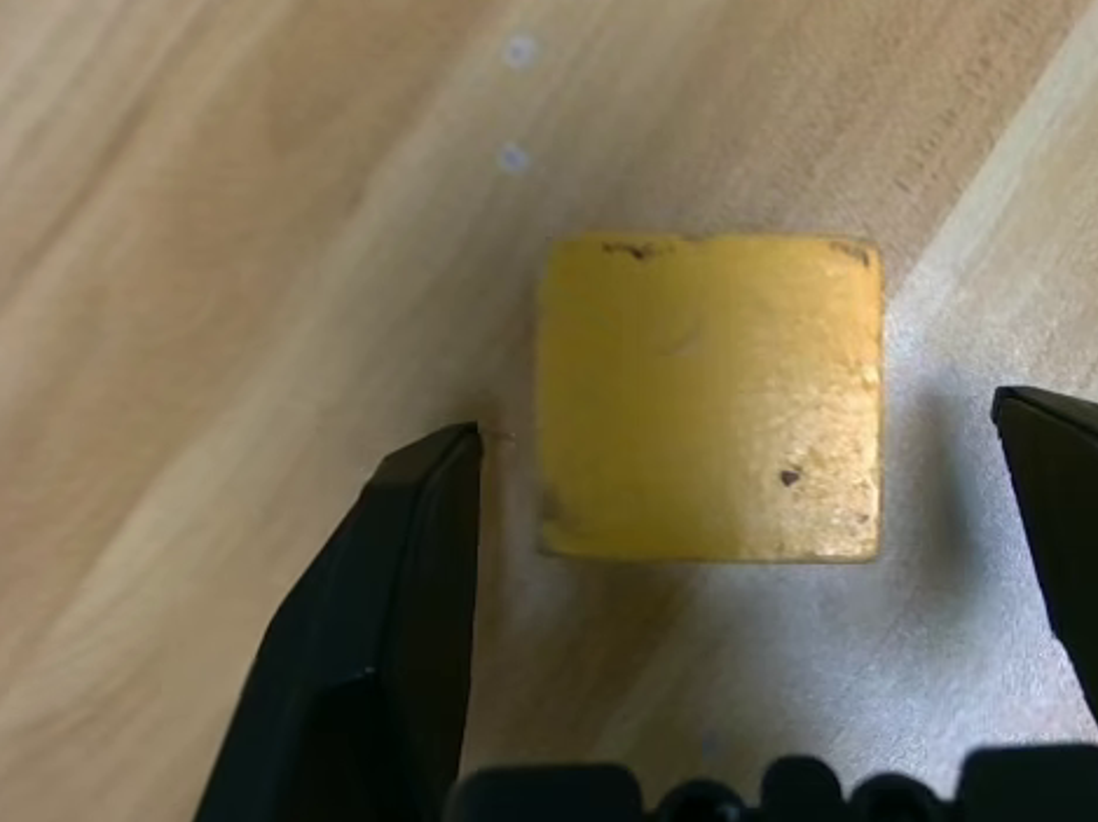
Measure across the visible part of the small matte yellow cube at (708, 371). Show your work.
Real span ≈ 4.2 cm
Opposite edges: (708, 237), (708, 563)
Span in pixels = 563 − 237 = 326 px
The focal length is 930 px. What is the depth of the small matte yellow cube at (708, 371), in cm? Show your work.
Distance = focal length × real span / span in pixels = 930 × 4.2 / 326 = 12.0 cm
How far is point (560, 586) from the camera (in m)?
0.14
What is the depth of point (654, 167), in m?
0.15
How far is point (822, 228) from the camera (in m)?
0.14
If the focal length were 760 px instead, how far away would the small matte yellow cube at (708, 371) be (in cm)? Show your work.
Distance = focal length × real span / span in pixels = 760 × 4.2 / 326 = 9.8 cm
